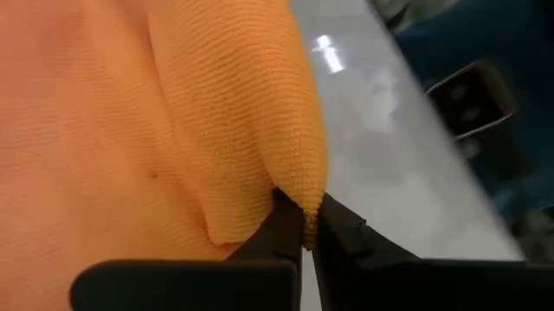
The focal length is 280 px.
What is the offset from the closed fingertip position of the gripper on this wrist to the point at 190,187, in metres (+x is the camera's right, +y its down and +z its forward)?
(-0.048, -0.006, 0.011)

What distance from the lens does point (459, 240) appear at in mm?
184

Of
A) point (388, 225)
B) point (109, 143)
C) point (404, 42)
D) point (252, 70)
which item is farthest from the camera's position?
point (404, 42)

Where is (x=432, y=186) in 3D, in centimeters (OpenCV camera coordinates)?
(10.5, 1.9, 19.1)

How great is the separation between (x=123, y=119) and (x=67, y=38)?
4.6 centimetres

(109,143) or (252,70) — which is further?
(109,143)

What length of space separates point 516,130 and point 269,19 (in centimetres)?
19.1

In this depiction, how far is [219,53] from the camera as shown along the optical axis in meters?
0.101

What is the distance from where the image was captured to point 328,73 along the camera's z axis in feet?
0.612

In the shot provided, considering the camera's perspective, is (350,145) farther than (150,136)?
Yes

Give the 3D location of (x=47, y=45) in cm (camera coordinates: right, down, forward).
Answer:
(-10.1, -4.9, 12.1)

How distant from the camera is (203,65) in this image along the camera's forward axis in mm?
105

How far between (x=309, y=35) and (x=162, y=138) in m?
0.125

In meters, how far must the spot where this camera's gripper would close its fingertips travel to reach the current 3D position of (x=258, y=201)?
0.019

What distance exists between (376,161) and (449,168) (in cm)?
6.9

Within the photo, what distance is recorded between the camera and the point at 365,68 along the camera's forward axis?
205 millimetres

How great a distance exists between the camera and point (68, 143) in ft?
0.364

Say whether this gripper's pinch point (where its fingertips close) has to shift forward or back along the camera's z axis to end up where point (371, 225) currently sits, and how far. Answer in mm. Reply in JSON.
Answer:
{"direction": "forward", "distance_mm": 50}

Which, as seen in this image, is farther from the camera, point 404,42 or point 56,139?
point 404,42

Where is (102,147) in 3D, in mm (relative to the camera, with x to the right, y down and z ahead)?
(-73, -5, 115)

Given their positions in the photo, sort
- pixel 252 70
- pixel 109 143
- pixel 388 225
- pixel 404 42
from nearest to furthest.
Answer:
pixel 252 70
pixel 109 143
pixel 388 225
pixel 404 42

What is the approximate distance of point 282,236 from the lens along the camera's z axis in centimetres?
6.9

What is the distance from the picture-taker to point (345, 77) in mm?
192

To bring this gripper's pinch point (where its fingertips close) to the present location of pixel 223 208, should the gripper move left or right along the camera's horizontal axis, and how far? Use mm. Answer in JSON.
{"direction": "left", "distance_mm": 33}

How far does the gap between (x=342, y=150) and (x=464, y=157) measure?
0.374ft

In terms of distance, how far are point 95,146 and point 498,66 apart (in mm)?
241

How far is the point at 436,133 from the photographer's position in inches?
8.34
